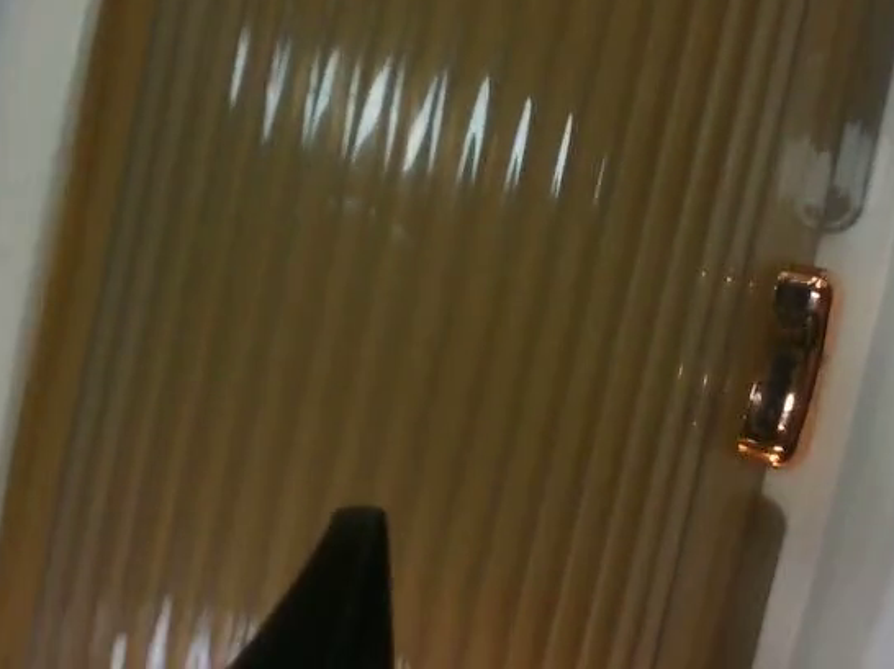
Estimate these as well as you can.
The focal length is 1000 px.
I need the length of the handle at [785, 365]. (in centimetres) Roughly is fine. Don't use digits.
=> four centimetres
Say how far the ribbed amber lid at [424, 291] is from the handle at [785, 365]. (in centimetres) Roughly is fine. Don't use digits.
=> eight centimetres
